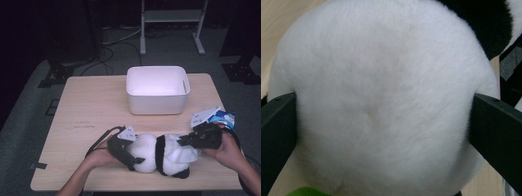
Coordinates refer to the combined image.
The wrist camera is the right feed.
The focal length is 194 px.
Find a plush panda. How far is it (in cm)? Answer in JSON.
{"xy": [381, 92], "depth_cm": 7.0}
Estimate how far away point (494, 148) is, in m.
0.069
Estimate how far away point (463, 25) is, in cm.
7.9
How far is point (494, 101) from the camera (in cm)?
7.4
